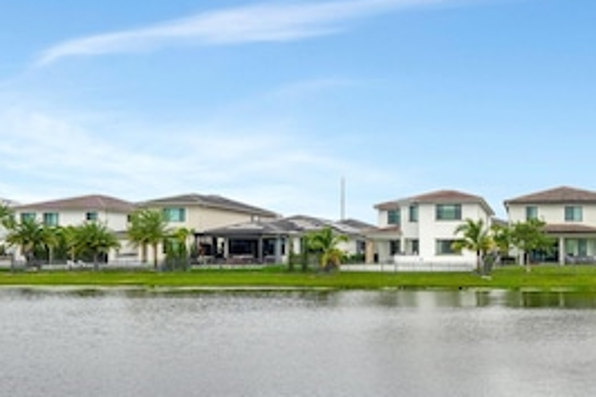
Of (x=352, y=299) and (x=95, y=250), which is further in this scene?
(x=95, y=250)

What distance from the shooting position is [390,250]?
79409mm

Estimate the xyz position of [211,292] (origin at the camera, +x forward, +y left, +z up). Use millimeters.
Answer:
(51892, 5361, -6269)

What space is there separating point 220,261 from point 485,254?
2939cm

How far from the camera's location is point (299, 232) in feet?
261

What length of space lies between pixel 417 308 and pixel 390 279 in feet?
63.0

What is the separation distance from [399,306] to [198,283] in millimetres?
22994

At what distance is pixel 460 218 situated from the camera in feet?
229

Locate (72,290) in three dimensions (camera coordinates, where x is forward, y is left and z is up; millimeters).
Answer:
(56366, 14910, -6480)

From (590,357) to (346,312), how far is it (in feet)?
55.1

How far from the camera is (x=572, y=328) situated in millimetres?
27324

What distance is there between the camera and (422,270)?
6475 centimetres

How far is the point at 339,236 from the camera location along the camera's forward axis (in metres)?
73.7

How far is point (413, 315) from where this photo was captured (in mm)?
34142

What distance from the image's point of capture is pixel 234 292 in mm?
51843

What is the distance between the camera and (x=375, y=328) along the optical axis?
1136 inches

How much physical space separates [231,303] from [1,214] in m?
51.4

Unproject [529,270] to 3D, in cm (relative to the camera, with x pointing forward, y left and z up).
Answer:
(6167, -1938, -604)

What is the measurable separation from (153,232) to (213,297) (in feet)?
105
